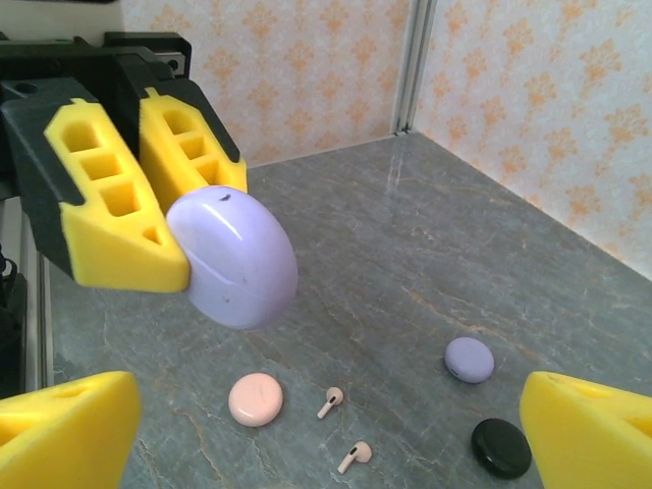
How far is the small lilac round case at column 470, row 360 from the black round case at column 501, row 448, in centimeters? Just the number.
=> 8.8
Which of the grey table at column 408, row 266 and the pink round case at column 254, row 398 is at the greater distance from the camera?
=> grey table
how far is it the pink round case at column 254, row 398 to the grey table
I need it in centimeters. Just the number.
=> 26.8
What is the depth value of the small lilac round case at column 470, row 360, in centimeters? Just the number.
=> 40.4
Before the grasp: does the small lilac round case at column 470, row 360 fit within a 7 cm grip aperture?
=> Yes
